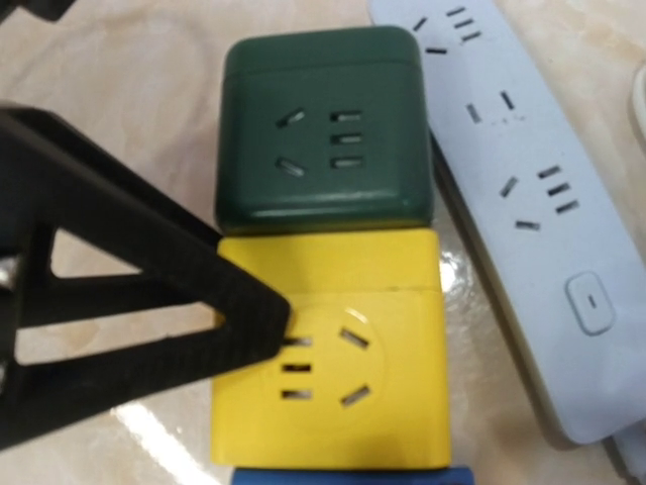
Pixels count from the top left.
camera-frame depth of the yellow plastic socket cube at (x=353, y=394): 11.8 cm
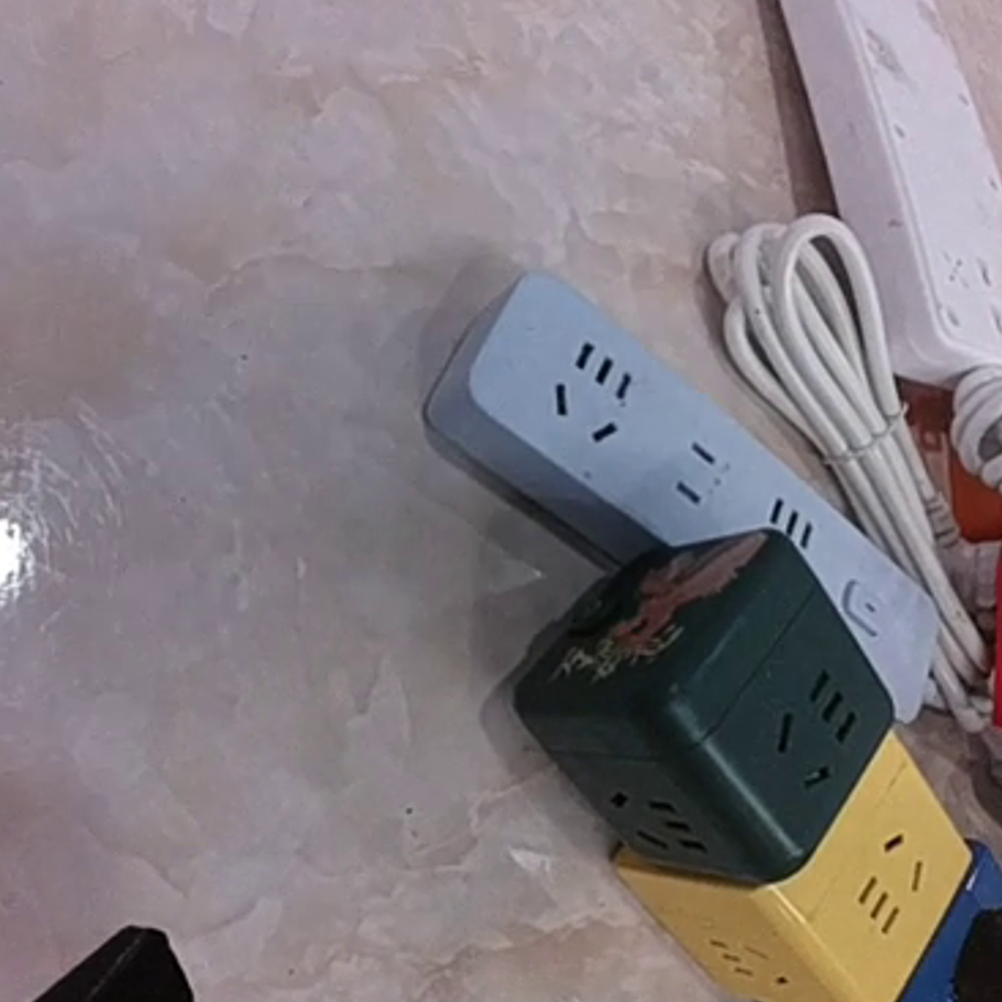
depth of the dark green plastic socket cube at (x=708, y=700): 18.0 cm
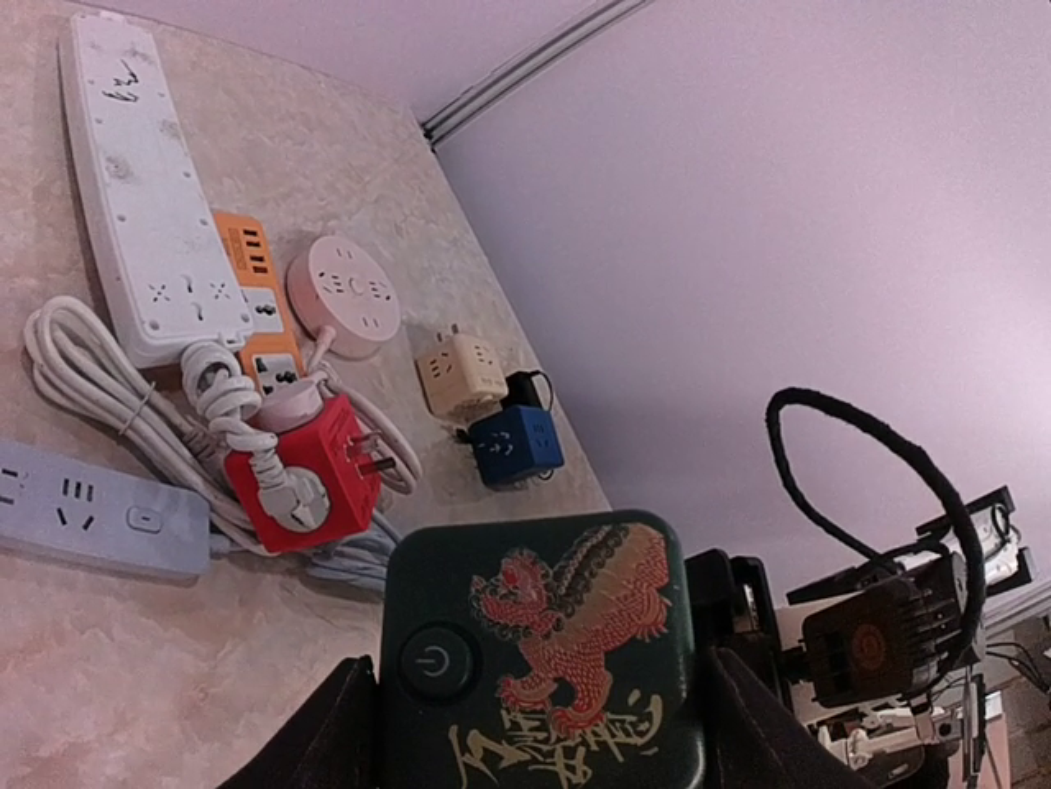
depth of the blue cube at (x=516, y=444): 51.9 cm
